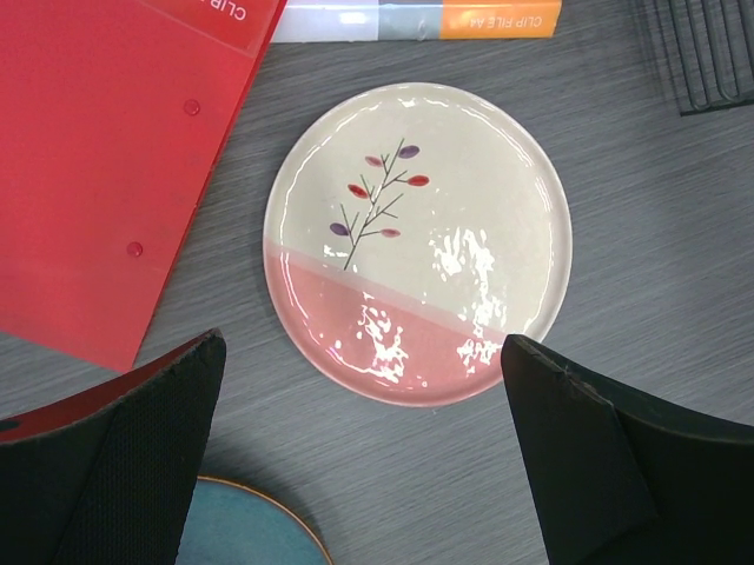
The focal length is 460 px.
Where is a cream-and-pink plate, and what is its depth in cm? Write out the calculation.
Position in the image: (418, 241)
Edge pixels: (303, 352), (528, 133)
Apparent span = sqrt((528 - 303)^2 + (352 - 133)^2) = 314 px
Physical span: about 20.9 cm
Depth = focal length * physical span / apparent span = 460 * 20.9 / 314 = 30.6 cm
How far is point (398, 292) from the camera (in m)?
0.310
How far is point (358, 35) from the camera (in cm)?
29.3
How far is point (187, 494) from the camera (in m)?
0.120
